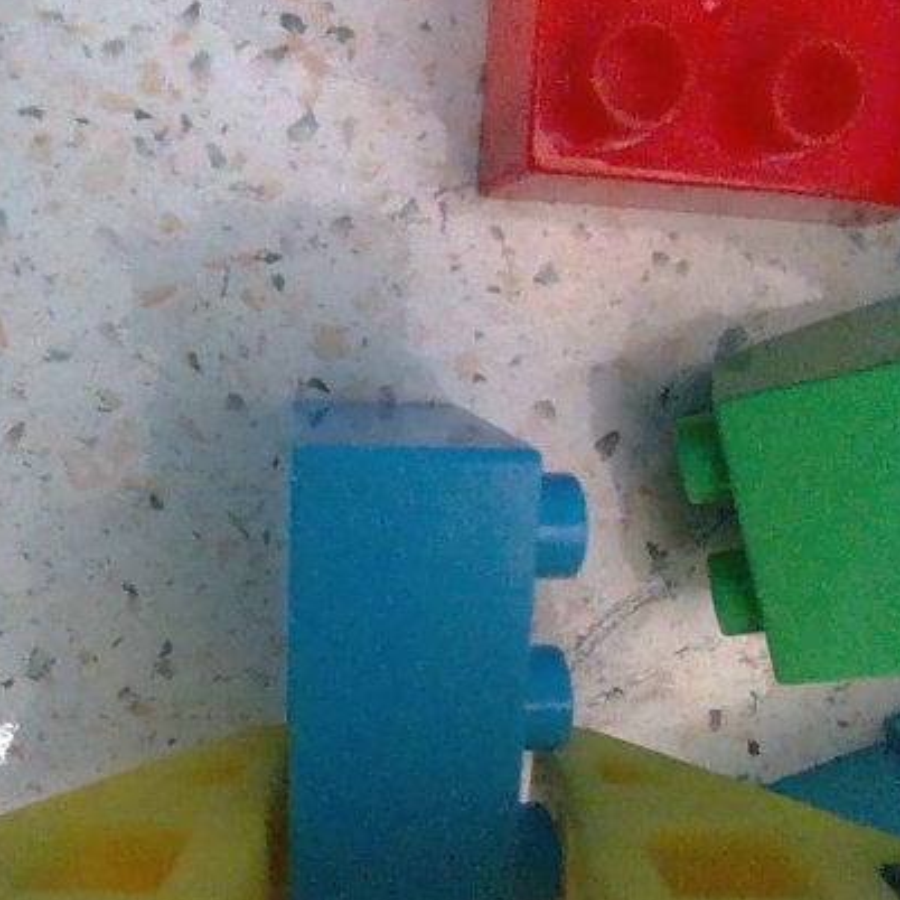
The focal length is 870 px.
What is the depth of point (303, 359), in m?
0.094
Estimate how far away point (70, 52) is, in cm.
8.6
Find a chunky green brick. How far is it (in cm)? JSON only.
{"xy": [892, 453], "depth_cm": 7.9}
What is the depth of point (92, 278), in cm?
9.0
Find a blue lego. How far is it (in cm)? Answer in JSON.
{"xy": [430, 520], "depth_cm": 6.4}
